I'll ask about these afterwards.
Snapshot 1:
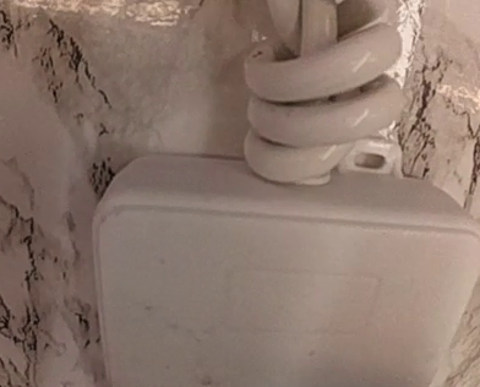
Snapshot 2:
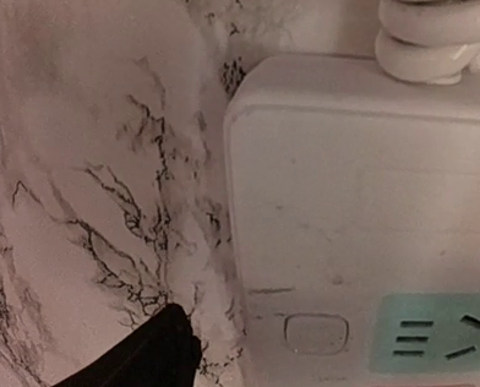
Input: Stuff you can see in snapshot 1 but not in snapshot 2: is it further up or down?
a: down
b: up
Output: b
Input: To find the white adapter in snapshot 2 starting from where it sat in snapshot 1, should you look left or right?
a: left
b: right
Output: b
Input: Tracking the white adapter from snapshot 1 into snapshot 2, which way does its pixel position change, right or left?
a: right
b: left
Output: a
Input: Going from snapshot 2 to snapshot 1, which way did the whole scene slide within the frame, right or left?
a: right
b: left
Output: b
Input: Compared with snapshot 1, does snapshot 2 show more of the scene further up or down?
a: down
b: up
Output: a
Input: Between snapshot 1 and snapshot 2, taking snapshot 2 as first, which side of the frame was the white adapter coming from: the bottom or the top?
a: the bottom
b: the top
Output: b
